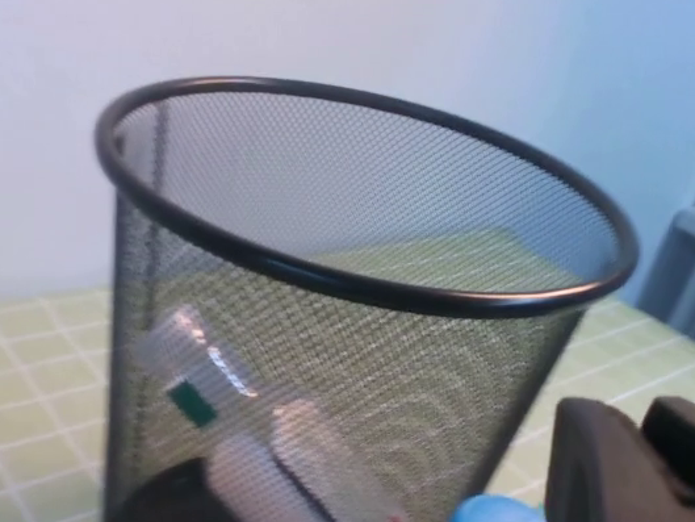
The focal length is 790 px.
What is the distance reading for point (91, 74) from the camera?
632 millimetres

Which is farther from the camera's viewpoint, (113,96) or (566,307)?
(113,96)

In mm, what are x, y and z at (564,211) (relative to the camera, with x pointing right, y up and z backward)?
(104, 24, -387)

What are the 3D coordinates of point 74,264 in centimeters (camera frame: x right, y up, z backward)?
(-24.4, -0.4, -70.4)

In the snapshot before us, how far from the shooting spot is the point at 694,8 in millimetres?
1085

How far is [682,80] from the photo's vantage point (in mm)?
1154

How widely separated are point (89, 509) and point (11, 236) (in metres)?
0.27

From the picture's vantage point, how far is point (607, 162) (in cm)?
114.4

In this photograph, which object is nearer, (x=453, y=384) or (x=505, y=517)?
(x=505, y=517)

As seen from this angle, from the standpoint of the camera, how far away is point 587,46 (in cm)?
99.1

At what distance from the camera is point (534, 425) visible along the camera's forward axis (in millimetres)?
661

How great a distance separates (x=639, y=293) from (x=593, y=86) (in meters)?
0.49

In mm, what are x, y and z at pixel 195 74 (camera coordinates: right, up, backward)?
(-131, 160, -687)

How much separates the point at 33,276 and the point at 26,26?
0.700ft

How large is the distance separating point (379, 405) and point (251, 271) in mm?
77

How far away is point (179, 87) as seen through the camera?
15.26 inches

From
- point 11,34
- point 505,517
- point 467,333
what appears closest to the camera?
point 505,517

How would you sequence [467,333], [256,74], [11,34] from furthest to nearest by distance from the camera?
[256,74], [11,34], [467,333]

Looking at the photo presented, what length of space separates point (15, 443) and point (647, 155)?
3.232ft

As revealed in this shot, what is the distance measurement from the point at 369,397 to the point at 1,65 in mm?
442

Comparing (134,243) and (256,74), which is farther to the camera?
(256,74)

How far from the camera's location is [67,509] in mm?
480

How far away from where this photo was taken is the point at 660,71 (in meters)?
1.11
